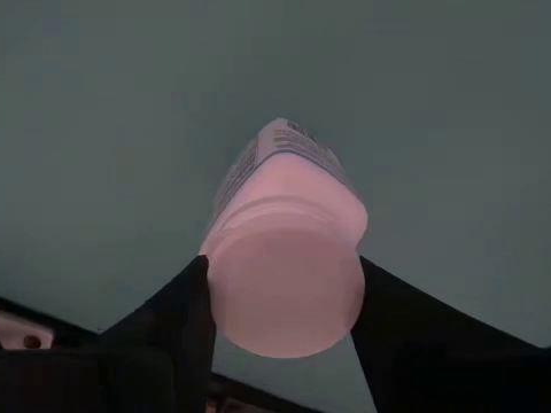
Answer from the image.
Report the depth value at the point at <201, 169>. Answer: 19 cm.
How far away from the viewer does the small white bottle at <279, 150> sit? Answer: 12 cm.
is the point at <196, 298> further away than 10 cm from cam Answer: No.
